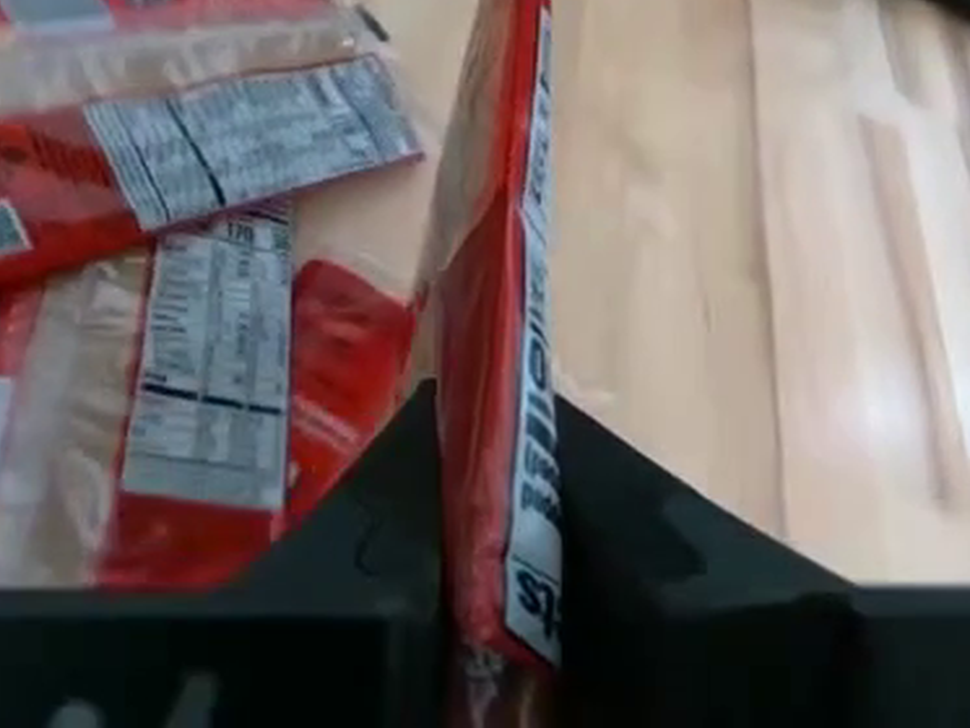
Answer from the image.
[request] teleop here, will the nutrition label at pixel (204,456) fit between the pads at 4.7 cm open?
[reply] Yes.
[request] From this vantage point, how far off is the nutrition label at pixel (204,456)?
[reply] Maybe 20.0 cm.
